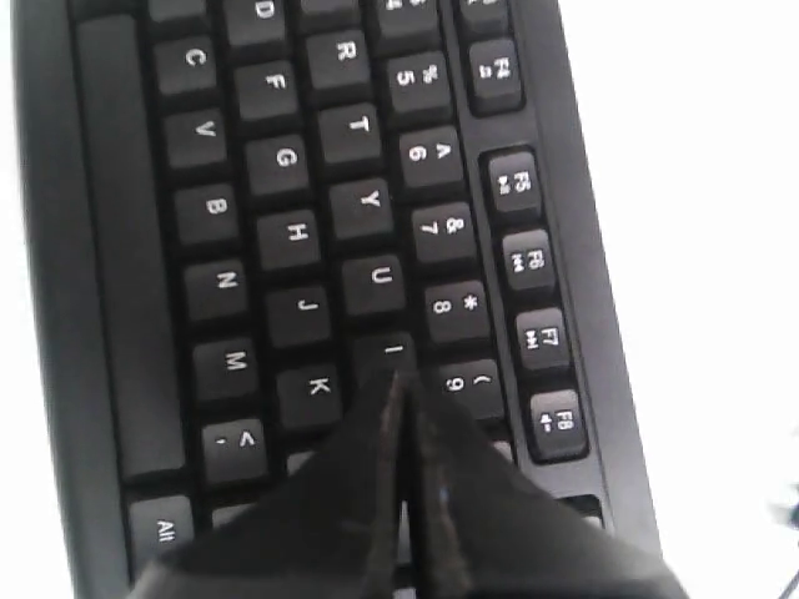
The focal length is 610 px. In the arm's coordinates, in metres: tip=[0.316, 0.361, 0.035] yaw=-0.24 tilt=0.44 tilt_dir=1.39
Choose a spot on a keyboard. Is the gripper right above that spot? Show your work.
Keyboard: pixel (290, 199)
Going straight down, the gripper lands at: (406, 427)
Offset right in the picture ≈ -0.030 m
Offset up in the picture ≈ 0.054 m
Picture right, in the arm's axes = (cos(yaw), sin(yaw)) = (cos(-0.24), sin(-0.24)) = (0.971, -0.238)
Picture up, in the arm's axes = (-sin(yaw), cos(yaw)) = (0.238, 0.971)
Move = offset right × picture right + offset up × picture up = -0.030 × (0.971, -0.238) + 0.054 × (0.238, 0.971) = (-0.016, 0.060) m
Target = tip + move = (0.316, 0.361) + (-0.016, 0.060) = (0.300, 0.421) m
Length of the move = √((-0.016)² + 0.060²) = 0.062 m
Lined up (within 0.02 m)? 0.062 ≥ 0.02, so no
